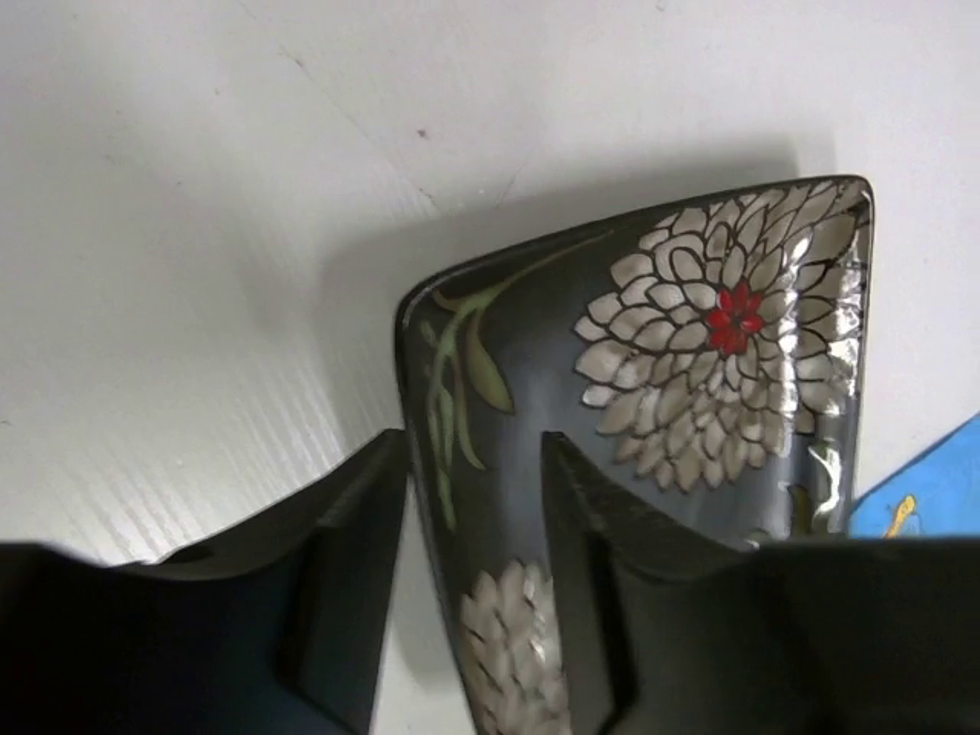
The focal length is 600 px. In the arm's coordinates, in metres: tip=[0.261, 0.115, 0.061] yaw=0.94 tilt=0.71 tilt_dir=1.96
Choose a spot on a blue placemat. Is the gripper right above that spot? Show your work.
Blue placemat: pixel (930, 498)
Where the gripper would land: (424, 397)
Gap right in the image ~ 0.312 m
Gap up in the image ~ -0.115 m
Image right, in the arm's axes = (cos(yaw), sin(yaw)) = (cos(0.94), sin(0.94)) = (0.590, 0.808)
Image up, in the arm's axes = (-sin(yaw), cos(yaw)) = (-0.808, 0.590)
Move = gap right * image right + gap up * image up = 0.312 * (0.590, 0.808) + (-0.115) * (-0.808, 0.590) = (0.277, 0.184) m
New position = tip + move = (0.261, 0.115) + (0.277, 0.184) = (0.538, 0.299) m
Length of the move = sqrt(0.277**2 + 0.184**2) = 0.333 m
Lined up (within 0.02 m)? 0.333 >= 0.02, so no
